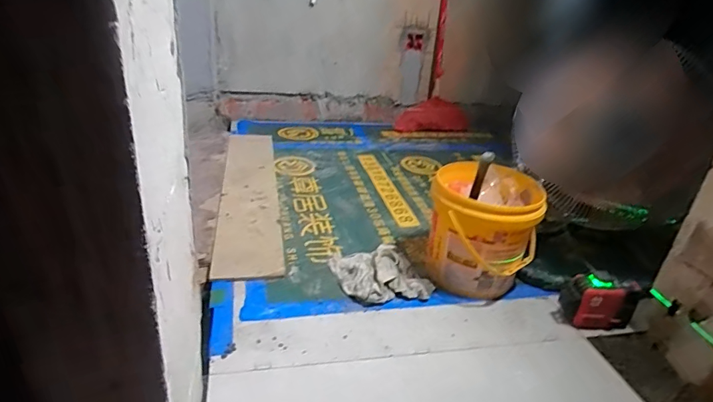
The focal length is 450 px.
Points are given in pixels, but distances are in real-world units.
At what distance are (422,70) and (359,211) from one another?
0.989m

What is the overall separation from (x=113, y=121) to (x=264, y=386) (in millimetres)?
580

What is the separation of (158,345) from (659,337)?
3.088 ft

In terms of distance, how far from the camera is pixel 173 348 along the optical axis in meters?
0.484

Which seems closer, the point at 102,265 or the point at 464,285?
the point at 102,265

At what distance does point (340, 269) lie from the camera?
1.059m

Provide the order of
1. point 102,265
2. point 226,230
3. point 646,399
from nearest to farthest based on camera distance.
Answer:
point 102,265 → point 646,399 → point 226,230

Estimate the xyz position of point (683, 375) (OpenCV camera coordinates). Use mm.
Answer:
(620, 331, 852)

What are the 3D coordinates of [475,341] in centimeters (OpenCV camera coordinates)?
(23.7, 27.8, 89.2)

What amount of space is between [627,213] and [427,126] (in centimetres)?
102.1

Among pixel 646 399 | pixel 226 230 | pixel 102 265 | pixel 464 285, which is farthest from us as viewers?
pixel 226 230

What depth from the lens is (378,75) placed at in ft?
6.710

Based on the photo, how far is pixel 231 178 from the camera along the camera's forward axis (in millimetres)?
1437

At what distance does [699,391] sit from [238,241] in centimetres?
99.7

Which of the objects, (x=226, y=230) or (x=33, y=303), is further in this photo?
(x=226, y=230)

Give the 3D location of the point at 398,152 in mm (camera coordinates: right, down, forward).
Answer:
(172, -199, 1855)

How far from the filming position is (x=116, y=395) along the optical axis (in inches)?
17.94

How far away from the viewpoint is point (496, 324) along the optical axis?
0.939 meters

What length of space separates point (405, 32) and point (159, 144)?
1.774 meters

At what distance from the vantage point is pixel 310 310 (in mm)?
942

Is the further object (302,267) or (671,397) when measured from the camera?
(302,267)

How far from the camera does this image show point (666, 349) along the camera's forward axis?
0.893m

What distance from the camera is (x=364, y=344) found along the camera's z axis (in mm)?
865
